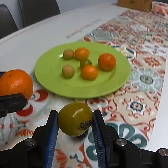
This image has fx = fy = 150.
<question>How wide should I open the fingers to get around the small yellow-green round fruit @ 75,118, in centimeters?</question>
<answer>2.7 centimeters</answer>
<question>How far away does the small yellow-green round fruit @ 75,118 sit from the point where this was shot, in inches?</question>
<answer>4.1 inches</answer>
